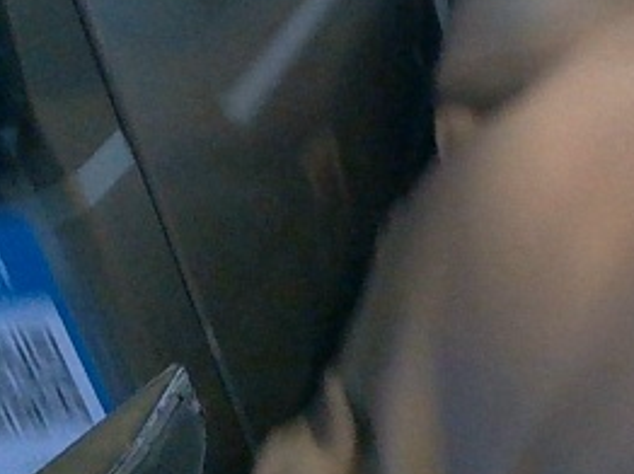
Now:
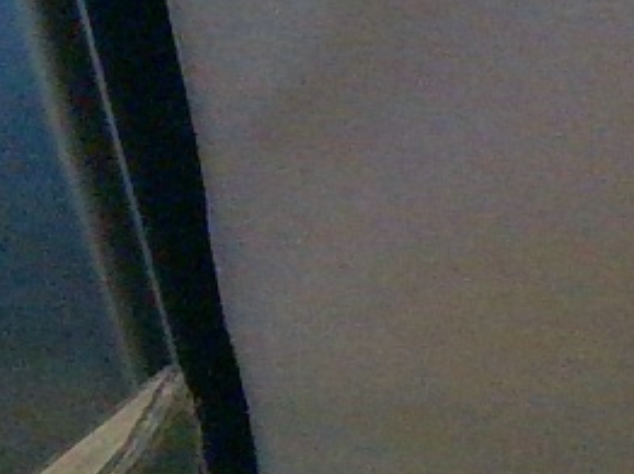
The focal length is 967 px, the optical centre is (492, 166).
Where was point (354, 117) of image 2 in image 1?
out of view
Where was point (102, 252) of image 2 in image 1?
out of view
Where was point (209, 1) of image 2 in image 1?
out of view
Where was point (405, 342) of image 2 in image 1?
out of view
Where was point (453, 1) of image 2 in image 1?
out of view
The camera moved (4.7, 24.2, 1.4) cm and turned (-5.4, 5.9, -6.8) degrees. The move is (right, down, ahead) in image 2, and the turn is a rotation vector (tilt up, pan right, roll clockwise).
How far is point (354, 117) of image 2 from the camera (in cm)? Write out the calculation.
Match in image 1: out of view, so can't triangulate
Depth by eye ≈ 34.5 cm
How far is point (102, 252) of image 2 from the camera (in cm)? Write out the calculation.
Match in image 1: out of view, so can't triangulate
Depth by eye ≈ 35.9 cm
